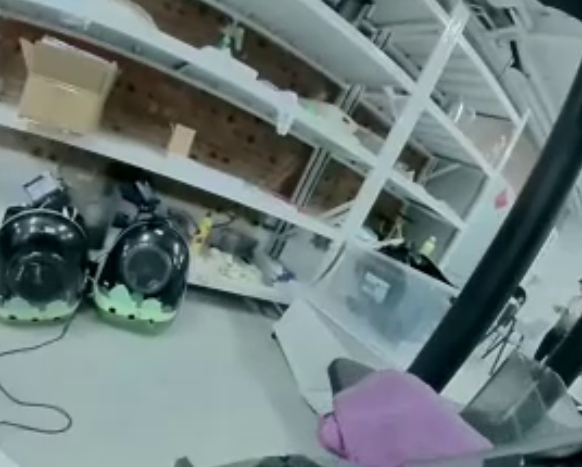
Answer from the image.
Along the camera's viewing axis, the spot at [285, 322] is 1.5 m out.
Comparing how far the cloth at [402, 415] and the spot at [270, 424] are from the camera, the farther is the spot at [270, 424].
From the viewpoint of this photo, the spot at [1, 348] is 0.7 m away.
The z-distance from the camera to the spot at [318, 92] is 2.1 m.
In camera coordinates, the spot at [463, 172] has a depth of 2.4 m.
